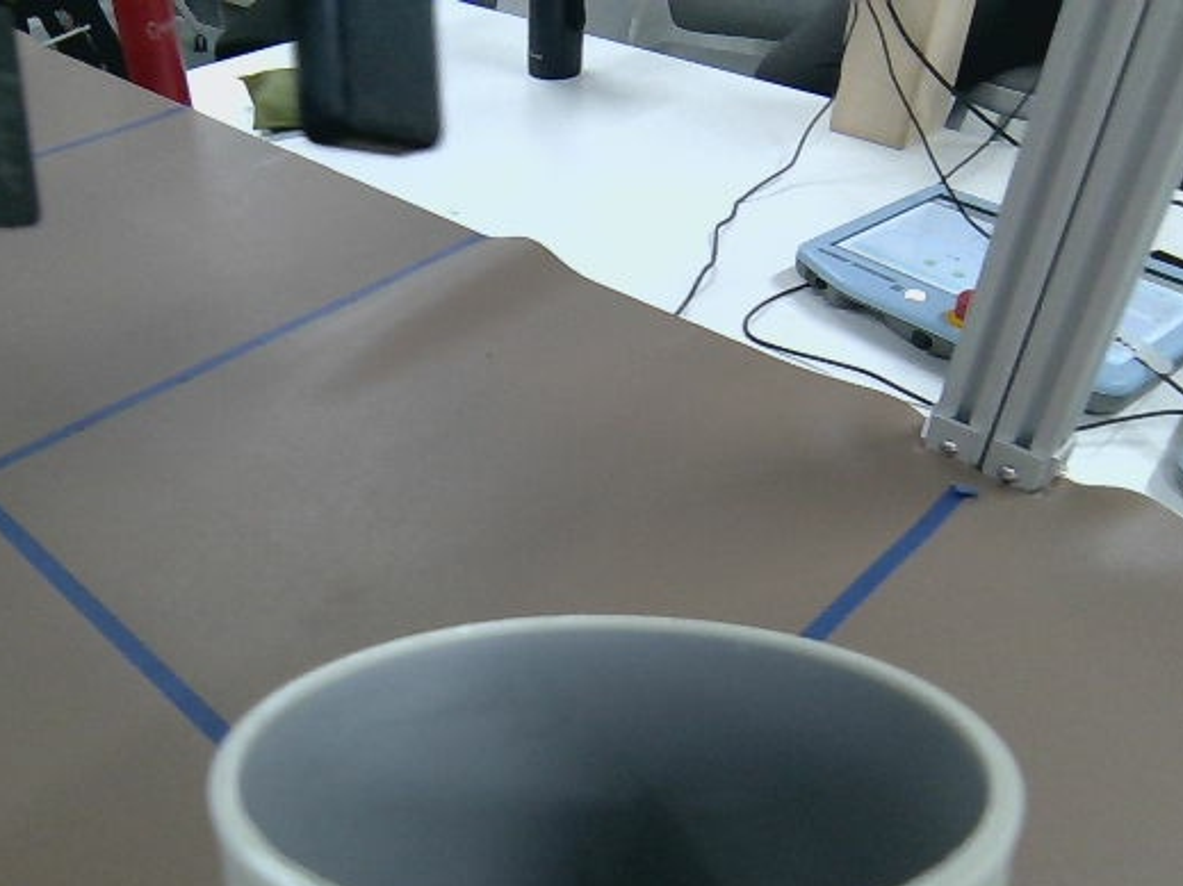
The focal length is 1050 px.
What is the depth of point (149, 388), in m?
0.64
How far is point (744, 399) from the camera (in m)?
0.61
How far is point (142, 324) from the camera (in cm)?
69.5
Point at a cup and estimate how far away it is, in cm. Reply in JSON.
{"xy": [573, 852], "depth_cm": 15.5}
